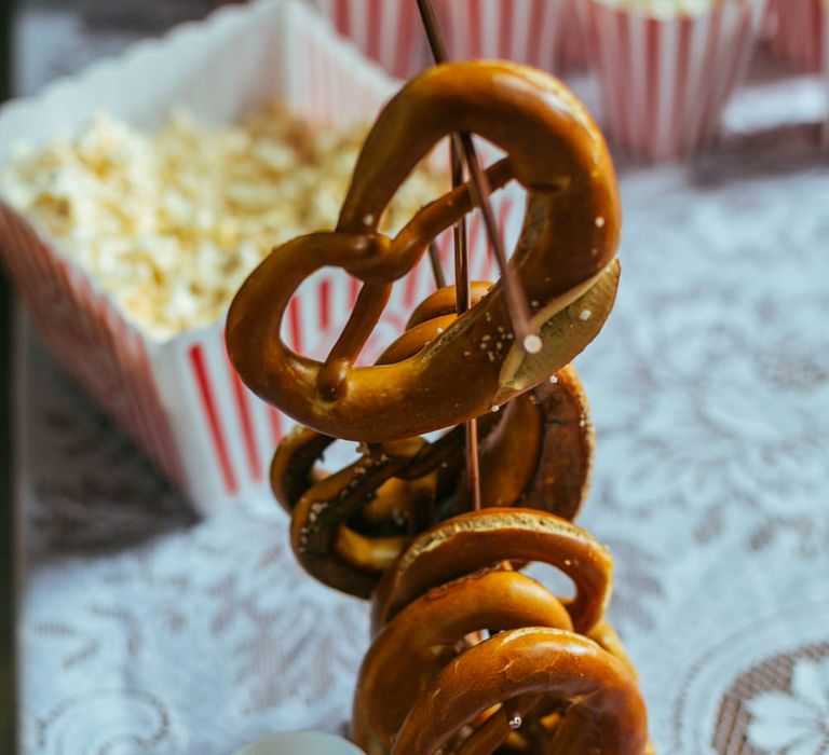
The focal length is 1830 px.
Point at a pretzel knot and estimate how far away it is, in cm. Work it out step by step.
Pixel: (379, 259)
Opposite edges: (295, 417), (586, 113)
Apparent span = √((586 - 295)² + (417 - 113)²) = 421 px
Real span ≈ 13.1 cm
Distance from the camera = focal length × real span / apparent span = 1830 × 13.1 / 421 = 56.9 cm
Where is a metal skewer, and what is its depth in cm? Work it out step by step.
Pixel: (460, 309)
Opposite edges: (453, 143), (476, 509)
Apparent span = √((476 - 453)² + (509 - 143)²) = 367 px
Real span ≈ 12.2 cm
Distance from the camera = focal length × real span / apparent span = 1830 × 12.2 / 367 = 60.8 cm
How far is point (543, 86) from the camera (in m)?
0.544
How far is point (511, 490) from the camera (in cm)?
68.2
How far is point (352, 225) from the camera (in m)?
0.564
